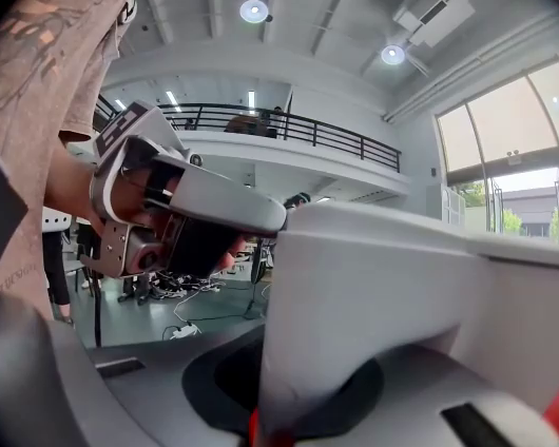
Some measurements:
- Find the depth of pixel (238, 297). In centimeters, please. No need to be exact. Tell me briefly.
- The distance from the camera to pixel (238, 297) is 188 centimeters.
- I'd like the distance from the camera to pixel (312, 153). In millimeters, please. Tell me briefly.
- The distance between the lens and pixel (312, 153) is 2731 millimeters.
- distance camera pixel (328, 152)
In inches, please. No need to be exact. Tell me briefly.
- Measured from the camera, pixel (328, 152) is 109 inches away.
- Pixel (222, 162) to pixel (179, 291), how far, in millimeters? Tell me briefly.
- As the crow flies, pixel (222, 162) to pixel (179, 291) is 2532 millimeters.
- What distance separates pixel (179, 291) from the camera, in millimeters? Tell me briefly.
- The camera sees pixel (179, 291) at a depth of 1627 millimeters.
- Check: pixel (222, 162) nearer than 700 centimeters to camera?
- yes
